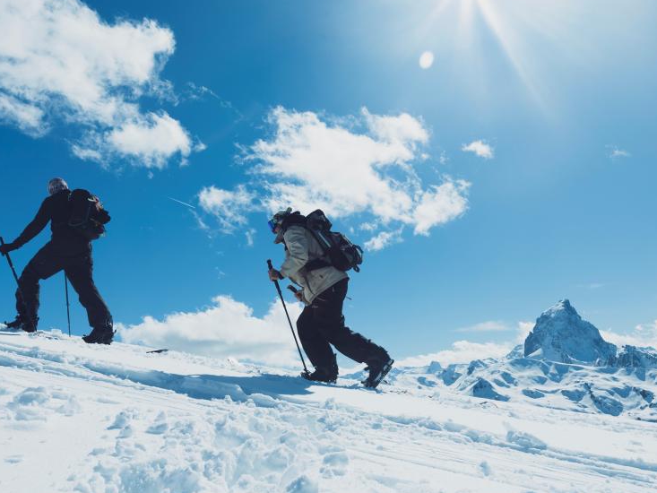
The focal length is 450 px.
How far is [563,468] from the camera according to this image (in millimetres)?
3533

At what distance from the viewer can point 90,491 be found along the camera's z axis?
89.0 inches

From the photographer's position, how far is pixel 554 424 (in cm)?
527

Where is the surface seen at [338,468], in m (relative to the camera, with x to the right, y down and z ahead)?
(0.06, 1.36, 2.76)

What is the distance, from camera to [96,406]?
3.64 meters

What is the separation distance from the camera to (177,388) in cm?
500

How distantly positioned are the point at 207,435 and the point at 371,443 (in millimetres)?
1275

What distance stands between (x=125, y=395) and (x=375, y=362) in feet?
13.2

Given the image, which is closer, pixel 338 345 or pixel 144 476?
pixel 144 476

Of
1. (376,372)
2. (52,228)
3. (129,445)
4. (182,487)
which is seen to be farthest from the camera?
(52,228)

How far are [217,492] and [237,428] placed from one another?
0.81 metres

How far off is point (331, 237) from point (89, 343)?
181 inches

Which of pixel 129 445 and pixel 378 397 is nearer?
pixel 129 445

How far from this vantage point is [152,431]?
127 inches

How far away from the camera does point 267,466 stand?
2.70 metres

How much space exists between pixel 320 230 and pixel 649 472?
4.99m

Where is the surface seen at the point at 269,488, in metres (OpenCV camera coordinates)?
(-0.32, 1.31, 2.43)

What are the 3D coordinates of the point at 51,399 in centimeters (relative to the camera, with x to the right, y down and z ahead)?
(-214, 119, 353)

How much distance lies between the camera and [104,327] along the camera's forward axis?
28.0 feet

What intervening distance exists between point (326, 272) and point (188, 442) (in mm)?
4358

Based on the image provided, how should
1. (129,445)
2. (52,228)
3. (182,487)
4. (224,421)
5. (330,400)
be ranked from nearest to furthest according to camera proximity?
1. (182,487)
2. (129,445)
3. (224,421)
4. (330,400)
5. (52,228)

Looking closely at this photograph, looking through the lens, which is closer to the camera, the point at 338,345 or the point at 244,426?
the point at 244,426

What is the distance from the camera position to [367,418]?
14.5ft
